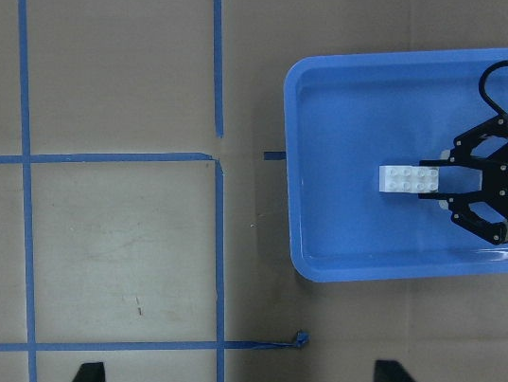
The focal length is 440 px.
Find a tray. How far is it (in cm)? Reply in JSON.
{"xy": [295, 169], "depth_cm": 51.8}
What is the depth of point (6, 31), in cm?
54.1
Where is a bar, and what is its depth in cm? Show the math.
Location: (409, 178)
Endpoints: (408, 165), (408, 192)
Apparent size = 192 − 165 = 27 px
True size ≈ 3.3 cm
Distance = focal length × true size ÷ apparent size = 440 × 3.3 ÷ 27 = 53.8 cm
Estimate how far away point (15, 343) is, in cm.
56.0
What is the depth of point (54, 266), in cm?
55.5
